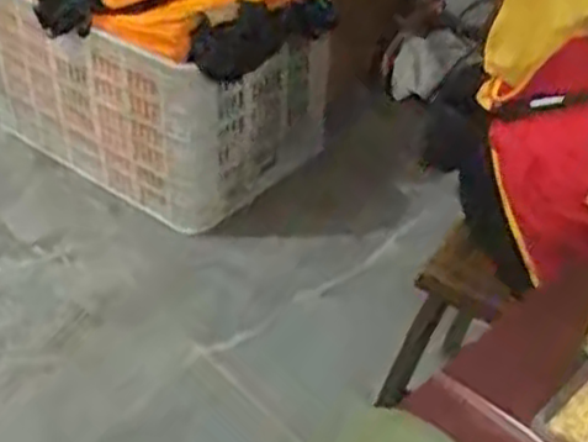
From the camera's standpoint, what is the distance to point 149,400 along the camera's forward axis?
1.496 meters

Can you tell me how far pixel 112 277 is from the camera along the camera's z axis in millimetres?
1674

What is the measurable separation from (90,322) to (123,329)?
62mm

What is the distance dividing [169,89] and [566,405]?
104.5 cm

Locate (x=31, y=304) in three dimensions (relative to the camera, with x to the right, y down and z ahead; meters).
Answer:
(-0.451, 0.142, 1.590)

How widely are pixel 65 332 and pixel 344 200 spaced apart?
58.3cm

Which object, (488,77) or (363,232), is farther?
(363,232)

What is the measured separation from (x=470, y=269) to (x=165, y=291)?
0.722 metres

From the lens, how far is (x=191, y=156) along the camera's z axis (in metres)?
1.625

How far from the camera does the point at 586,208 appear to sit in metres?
0.983

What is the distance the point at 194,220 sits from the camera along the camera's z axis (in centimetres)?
170.2

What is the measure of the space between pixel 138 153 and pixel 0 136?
40.8cm

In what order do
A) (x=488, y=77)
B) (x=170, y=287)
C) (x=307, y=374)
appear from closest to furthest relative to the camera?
(x=488, y=77) → (x=307, y=374) → (x=170, y=287)

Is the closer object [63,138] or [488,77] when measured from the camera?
[488,77]

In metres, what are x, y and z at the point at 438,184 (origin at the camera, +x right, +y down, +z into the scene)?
(0.265, -0.067, 1.644)

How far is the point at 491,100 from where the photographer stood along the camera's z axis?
3.268 feet

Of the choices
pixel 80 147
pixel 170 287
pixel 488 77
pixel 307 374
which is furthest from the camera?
pixel 80 147

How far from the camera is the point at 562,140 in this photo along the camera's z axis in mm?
985

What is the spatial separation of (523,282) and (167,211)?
2.818ft

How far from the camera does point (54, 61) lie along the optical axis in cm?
170.2

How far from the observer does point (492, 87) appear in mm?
982

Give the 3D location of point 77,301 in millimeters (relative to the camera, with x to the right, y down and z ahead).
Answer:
(-367, 136, 1562)
